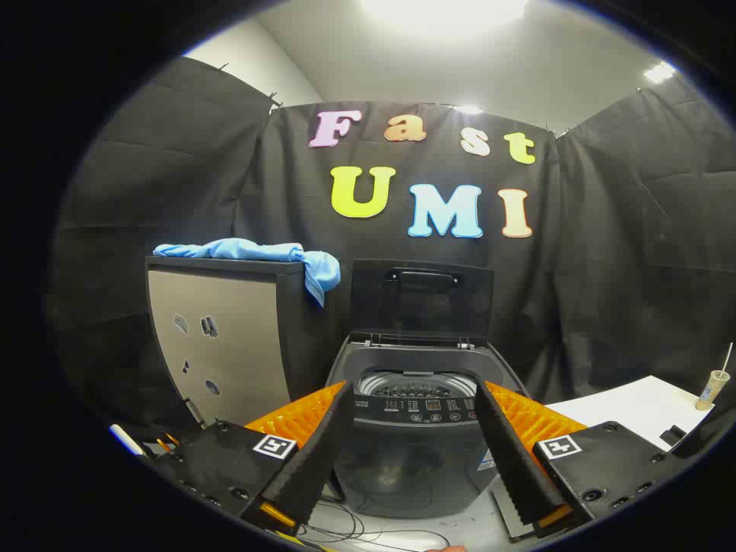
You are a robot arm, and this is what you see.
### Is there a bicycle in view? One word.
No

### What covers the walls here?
Black fabric curtains

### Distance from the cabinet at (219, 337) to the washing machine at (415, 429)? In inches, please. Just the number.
14.0

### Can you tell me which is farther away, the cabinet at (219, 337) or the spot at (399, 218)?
spot at (399, 218)

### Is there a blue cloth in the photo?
Yes, a blue cloth is draped over the top of a cabinet.

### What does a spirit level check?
Whether a surface is level or plumb

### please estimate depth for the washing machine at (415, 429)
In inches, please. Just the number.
10.2

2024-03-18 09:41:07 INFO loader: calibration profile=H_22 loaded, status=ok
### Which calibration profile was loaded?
H_22

